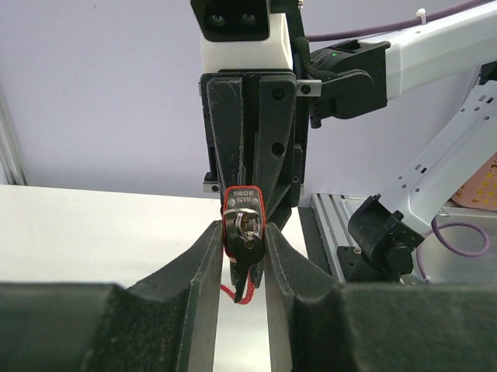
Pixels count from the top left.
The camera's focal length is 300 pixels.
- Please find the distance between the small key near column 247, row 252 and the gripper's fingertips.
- 2.6 cm
